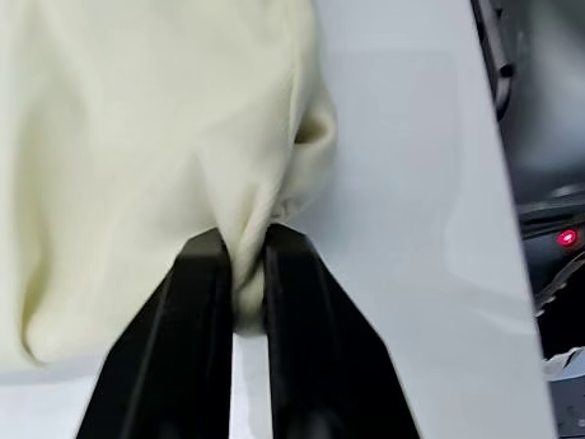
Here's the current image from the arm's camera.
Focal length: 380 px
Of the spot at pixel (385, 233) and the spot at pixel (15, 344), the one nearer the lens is the spot at pixel (15, 344).
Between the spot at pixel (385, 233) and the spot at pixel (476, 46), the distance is three inches.
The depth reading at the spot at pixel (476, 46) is six inches.
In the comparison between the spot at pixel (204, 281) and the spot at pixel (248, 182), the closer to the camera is the spot at pixel (204, 281).
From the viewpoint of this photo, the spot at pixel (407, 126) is six inches away.
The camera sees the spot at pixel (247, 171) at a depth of four inches.
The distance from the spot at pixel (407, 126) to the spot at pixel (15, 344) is six inches.
